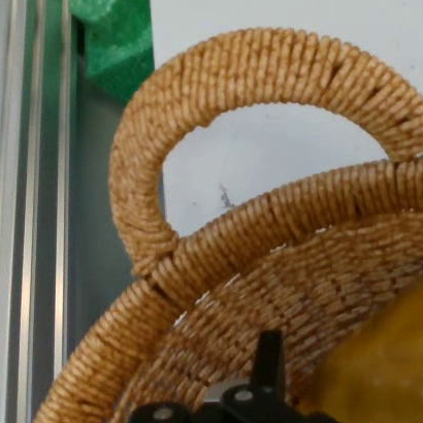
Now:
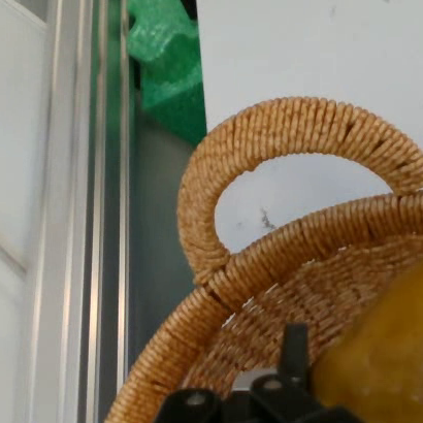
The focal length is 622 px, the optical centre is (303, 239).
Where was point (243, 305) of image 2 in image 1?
[197, 302]
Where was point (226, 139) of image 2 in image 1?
[171, 83]
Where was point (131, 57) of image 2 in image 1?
[74, 16]
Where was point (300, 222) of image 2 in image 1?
[269, 196]
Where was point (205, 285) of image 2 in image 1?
[147, 277]
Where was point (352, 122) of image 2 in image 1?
[339, 61]
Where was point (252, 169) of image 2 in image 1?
[206, 124]
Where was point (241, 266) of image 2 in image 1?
[194, 253]
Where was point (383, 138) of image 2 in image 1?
[379, 85]
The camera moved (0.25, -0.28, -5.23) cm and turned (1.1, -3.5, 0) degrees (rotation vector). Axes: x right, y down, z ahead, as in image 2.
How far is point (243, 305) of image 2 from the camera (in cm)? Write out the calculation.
Match in image 1: (197, 302)
Lens distortion: small
Corrected for the turn = (197, 302) rotated by (-1.1, 3.5, 0) degrees = (236, 314)
Shift in y = 314 − 305 = 9 px, too small to triangulate
Depth by eye ≈ 27.4 cm
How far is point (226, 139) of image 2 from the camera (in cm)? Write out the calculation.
Match in image 1: (171, 83)
Lens distortion: small
Corrected for the turn = (171, 83) rotated by (-1.1, 3.5, 0) degrees = (211, 97)
Shift in y = 97 − 139 = -42 px
Pixels from centre = 97 − 239 = -142 px
Depth = (focal length × move down − pixels from centre × move ahead) / shift = (622 × (-0.28) − (-142) × (-5.23)) / (-42) = (-174.16 − 742.66) / (-42) = -916.82 / (-42) = 21.8 cm
